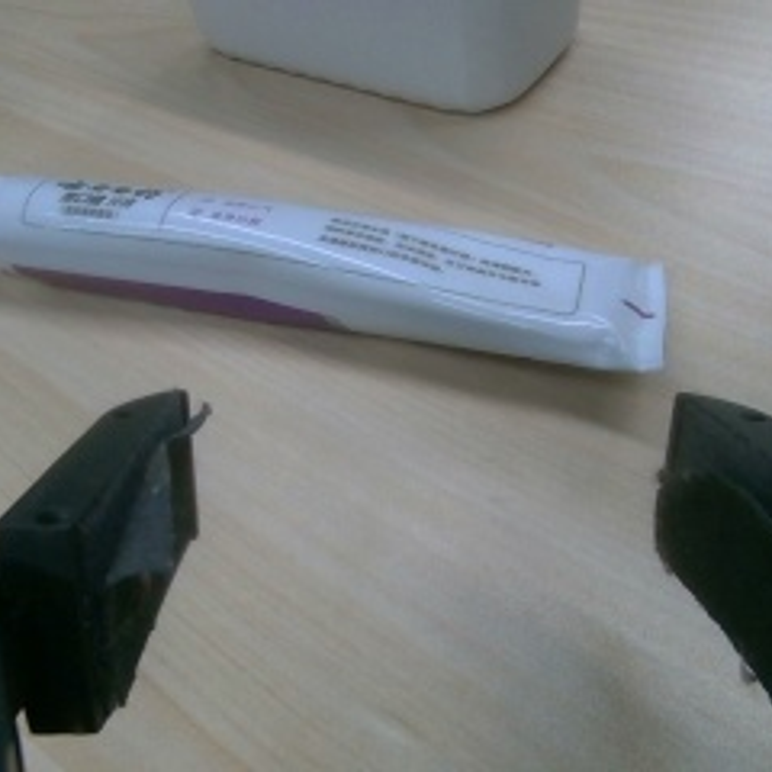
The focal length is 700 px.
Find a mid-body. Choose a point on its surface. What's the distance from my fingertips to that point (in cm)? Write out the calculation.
Where the fingertips would meet: pixel (417, 426), depth ~ 11.2 cm
Mid-body: pixel (326, 275), depth ~ 16.7 cm
Ahead = object depth - fingertip depth = 16.7 - 11.2 = 5.5 cm
Right of the fingertips ~ -1.7 cm
Down from the fingertips ~ -3.3 cm
Straight-line distance = sqrt(ahead**2 + right**2 + down**2) = sqrt(5.5**2 + (-1.7)**2 + (-3.3)**2) = 6.6 cm
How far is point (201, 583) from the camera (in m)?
0.15
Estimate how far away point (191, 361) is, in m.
0.19
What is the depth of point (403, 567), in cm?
14.6
